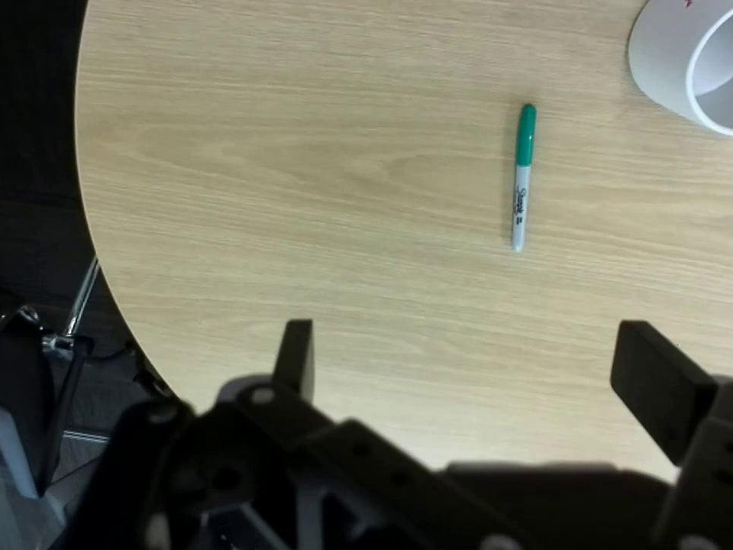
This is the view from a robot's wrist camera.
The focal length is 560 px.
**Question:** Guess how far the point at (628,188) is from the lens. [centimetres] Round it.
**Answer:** Maybe 50 cm.

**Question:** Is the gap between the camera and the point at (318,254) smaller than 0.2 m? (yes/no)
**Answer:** No

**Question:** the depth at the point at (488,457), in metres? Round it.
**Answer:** It's 0.68 m away.

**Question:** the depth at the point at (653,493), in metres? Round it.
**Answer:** It's 0.09 m away.

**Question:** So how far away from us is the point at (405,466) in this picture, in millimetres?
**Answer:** 88 mm.

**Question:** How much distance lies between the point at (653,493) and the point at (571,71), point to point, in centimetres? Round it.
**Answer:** Best guess: 43 cm.

